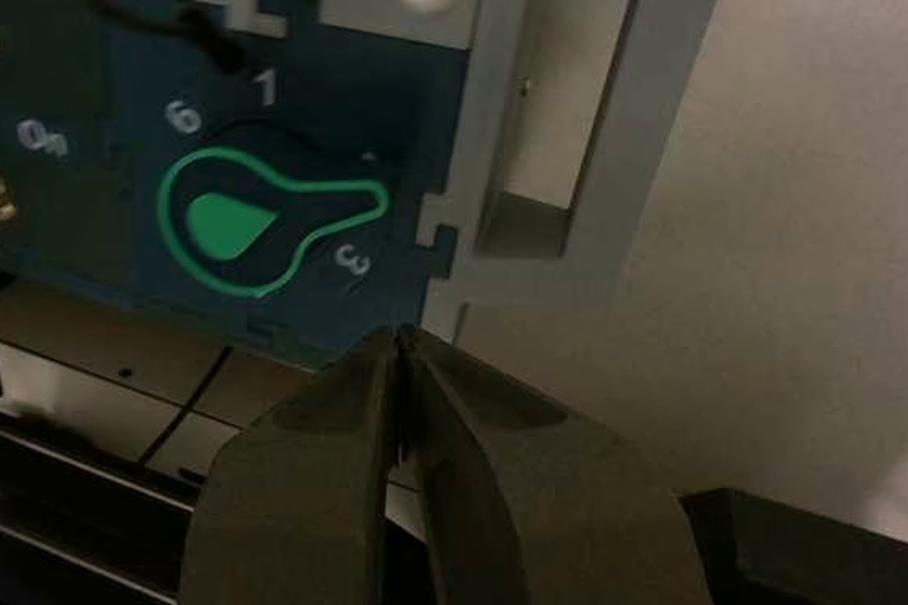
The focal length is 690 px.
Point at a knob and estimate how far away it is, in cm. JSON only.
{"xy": [246, 223], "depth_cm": 17.3}
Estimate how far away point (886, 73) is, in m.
0.205
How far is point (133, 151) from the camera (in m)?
0.202
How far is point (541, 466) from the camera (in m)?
0.078
